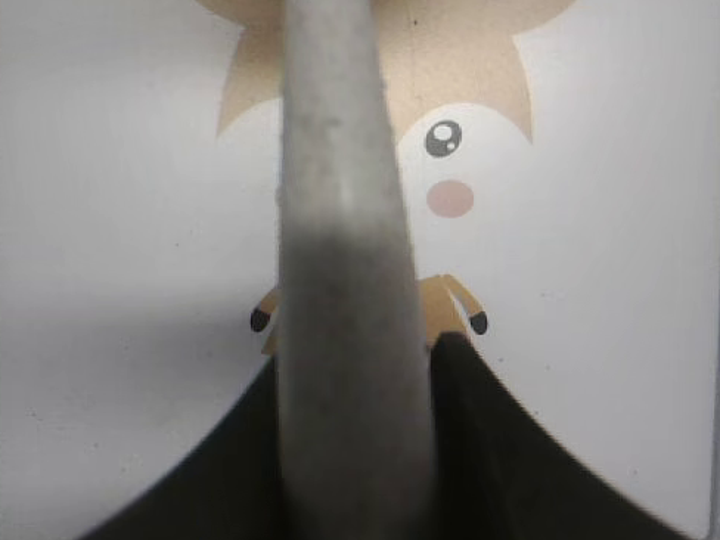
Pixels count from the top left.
- what is distance of the spot at pixel (435, 124) to the camera
Measure in cm. Leave out the unit.
= 20
- what is distance of the spot at pixel (104, 105) to the camera
Measure in cm. Leave out the unit.
= 20
- what is distance of the handle at (344, 207) to the camera
Measure in cm. Leave out the unit.
= 8
- what is distance of the spot at pixel (374, 179) to the camera
Measure in cm. Leave out the unit.
= 8
- what is distance of the spot at pixel (213, 223) to the camera
Measure in cm. Leave out the unit.
= 21
